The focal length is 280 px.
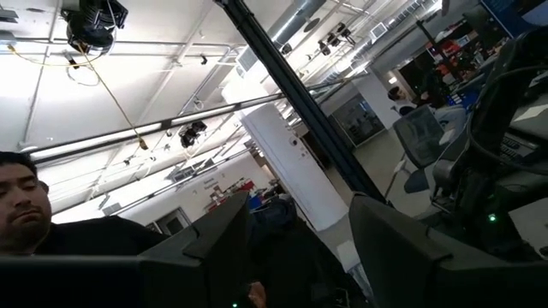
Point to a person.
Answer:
(34, 215)

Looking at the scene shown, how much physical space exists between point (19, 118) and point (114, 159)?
5.694 feet

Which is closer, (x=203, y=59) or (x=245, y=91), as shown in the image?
(x=203, y=59)

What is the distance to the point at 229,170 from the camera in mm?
5195

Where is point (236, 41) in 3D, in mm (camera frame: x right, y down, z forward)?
(-508, -1558, 3768)

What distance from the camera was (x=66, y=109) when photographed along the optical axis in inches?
109.97

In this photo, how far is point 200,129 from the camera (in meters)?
4.780

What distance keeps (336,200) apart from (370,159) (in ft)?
3.855

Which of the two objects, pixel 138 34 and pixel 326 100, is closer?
pixel 138 34

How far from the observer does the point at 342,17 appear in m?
4.776

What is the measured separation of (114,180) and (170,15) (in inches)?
121.89

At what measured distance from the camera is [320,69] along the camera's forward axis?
4966 mm

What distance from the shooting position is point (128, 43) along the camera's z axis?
2613 mm

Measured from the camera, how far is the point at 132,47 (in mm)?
2692

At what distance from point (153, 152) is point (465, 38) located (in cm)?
515.3

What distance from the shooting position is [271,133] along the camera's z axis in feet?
13.386

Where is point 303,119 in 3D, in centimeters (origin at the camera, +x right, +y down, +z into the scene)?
(5.9, -7.3, 55.7)

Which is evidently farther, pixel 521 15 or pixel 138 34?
pixel 138 34
